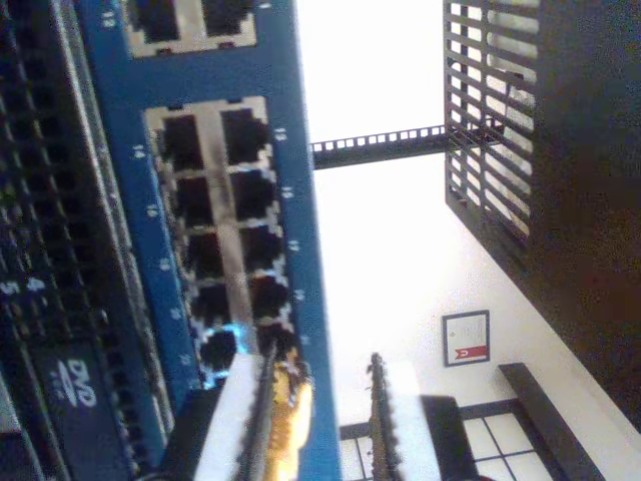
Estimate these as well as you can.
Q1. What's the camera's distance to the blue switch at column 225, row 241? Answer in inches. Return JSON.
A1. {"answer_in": 5.9}

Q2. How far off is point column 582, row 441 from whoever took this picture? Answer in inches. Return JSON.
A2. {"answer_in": 174.1}

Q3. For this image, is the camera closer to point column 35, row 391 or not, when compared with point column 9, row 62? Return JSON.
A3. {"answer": false}

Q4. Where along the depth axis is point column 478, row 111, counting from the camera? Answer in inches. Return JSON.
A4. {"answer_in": 20.2}

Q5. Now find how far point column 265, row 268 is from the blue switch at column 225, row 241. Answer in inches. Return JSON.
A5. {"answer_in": 0.5}

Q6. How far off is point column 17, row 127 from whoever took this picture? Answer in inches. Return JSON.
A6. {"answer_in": 4.8}

